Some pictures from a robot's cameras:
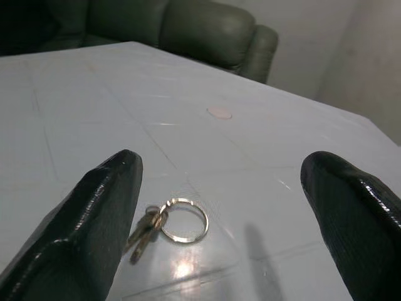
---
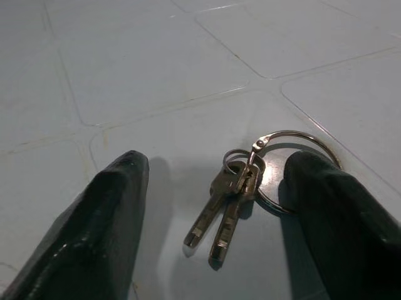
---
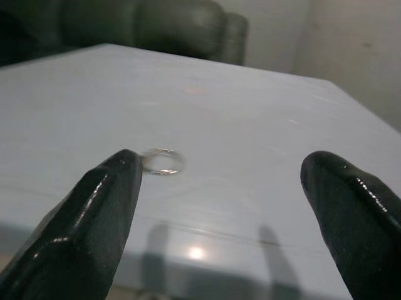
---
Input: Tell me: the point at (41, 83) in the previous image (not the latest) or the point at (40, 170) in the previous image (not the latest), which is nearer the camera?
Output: The point at (40, 170) in the previous image (not the latest)
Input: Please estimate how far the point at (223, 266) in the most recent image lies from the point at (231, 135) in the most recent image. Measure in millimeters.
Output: About 212mm
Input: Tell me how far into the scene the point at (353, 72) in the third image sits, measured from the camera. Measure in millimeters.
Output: About 876mm
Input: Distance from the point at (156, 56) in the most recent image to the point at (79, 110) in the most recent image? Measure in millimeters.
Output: About 511mm
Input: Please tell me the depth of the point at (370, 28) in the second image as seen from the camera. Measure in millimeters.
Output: About 184mm
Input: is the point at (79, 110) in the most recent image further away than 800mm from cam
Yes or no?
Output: No
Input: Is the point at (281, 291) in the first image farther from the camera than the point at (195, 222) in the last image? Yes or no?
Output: No
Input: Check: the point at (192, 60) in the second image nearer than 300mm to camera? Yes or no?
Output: Yes
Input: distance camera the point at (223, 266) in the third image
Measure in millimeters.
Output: About 171mm
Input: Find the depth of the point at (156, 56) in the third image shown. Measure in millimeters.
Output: About 820mm
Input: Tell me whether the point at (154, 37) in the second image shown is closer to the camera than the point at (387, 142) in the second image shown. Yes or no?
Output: No
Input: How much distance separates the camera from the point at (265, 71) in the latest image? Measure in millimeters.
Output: About 816mm
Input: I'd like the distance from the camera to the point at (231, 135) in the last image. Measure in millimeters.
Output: About 357mm
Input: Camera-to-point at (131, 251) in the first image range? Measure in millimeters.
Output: About 171mm
